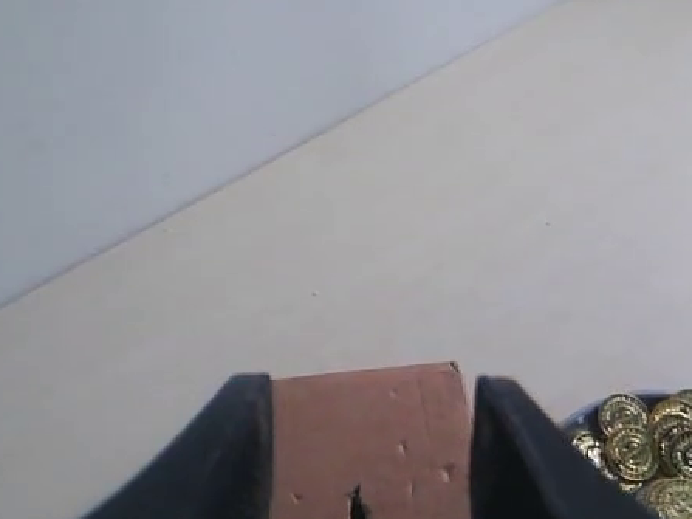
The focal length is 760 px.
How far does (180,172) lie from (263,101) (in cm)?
9.7

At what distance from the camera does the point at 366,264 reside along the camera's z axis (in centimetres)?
63.4

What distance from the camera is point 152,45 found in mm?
577

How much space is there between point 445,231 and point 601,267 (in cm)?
13.0

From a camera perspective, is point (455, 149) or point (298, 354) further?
point (455, 149)

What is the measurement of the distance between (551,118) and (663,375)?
280 millimetres

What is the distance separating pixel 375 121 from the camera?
0.74 metres

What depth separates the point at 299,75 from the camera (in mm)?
682

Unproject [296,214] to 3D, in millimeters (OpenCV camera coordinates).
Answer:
(-44, -40, 679)

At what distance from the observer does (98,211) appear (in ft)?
2.13

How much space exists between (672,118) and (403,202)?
26.4 cm

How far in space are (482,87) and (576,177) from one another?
0.15 meters

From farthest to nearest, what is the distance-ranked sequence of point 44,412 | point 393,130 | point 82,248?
point 393,130, point 82,248, point 44,412

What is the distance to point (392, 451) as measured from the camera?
16.29 inches

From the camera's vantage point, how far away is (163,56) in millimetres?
588

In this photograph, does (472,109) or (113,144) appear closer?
(113,144)

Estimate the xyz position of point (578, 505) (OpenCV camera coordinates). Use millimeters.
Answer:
(24, 26, 81)

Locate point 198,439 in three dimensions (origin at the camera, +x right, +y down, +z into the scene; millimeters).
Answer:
(-18, 22, 95)

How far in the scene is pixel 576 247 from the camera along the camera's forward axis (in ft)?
2.02

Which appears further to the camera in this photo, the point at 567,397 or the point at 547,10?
the point at 547,10

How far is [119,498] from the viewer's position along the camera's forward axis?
8.2 centimetres

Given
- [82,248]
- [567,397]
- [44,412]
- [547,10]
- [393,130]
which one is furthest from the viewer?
[547,10]

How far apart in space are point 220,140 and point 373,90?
0.17 m
